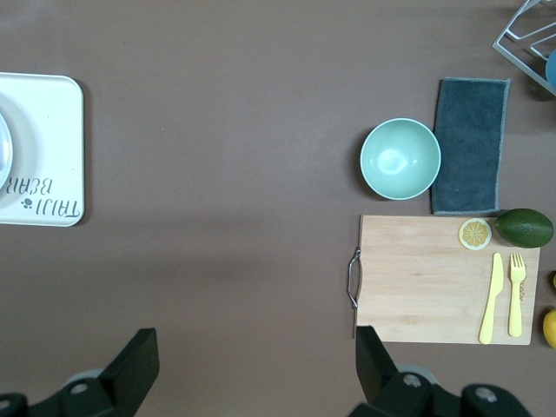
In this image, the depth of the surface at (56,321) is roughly 63.1 cm.
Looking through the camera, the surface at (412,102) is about 59.1 cm away.
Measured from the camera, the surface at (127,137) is 59.7 cm away.
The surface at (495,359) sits 63.4 cm from the camera.
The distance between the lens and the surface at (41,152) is 59.6 cm.
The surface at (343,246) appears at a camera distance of 61.7 cm.
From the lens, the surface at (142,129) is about 59.5 cm away.
